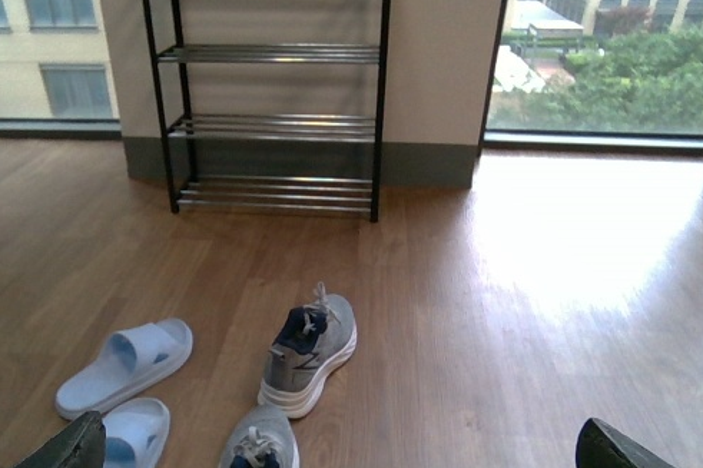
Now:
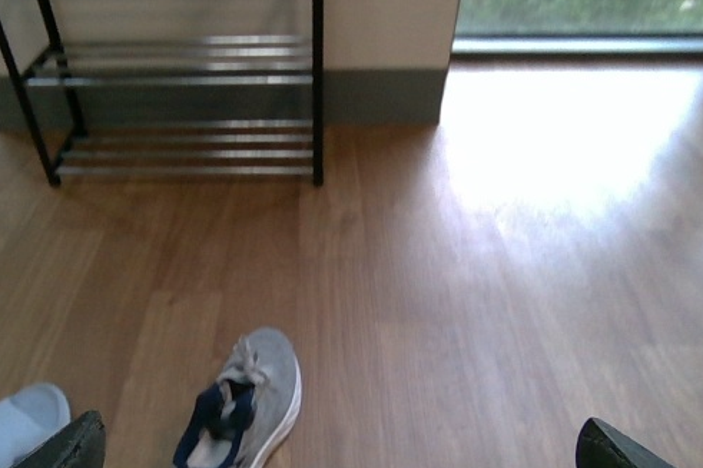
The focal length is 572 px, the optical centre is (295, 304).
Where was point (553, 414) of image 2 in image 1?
out of view
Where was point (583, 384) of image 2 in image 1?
out of view
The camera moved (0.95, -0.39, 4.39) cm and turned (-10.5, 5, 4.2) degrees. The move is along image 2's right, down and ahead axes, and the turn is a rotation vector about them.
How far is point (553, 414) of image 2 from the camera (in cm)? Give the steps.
Match in image 1: out of view, so can't triangulate
Depth ≈ 66.5 cm
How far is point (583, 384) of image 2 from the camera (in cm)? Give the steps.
Match in image 1: out of view, so can't triangulate
Depth ≈ 69.5 cm
